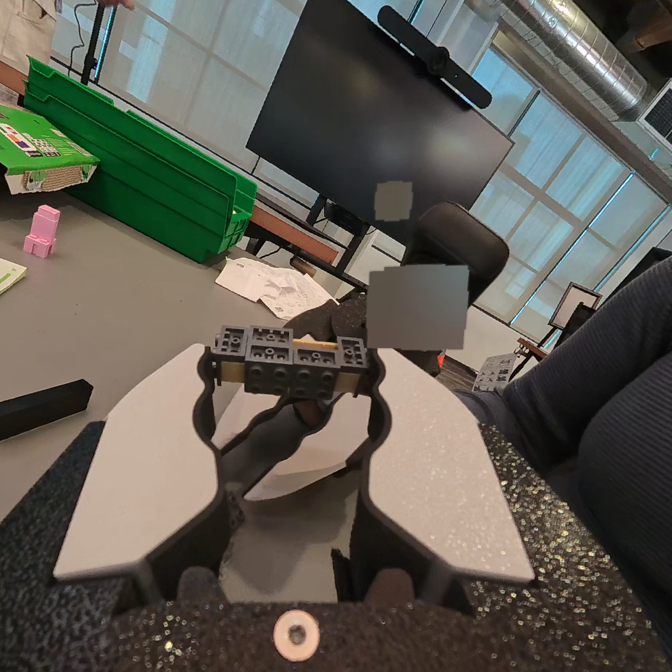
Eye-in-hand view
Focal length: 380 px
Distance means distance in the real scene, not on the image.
Straight-line distance, the spot at x=97, y=479 to the spot at x=368, y=97: 3.00m.
The distance from the camera to the spot at x=280, y=131 is 2.57m.
distance from the spot at x=353, y=386 to the spot at x=280, y=131 is roughly 2.80m
The additional distance from the camera to the spot at x=487, y=26, beyond the spot at x=353, y=386, is 3.46m.
The distance between the lens and the spot at x=368, y=97 is 2.63m.
Measured from the camera, the spot at x=97, y=479 is 0.07m away.
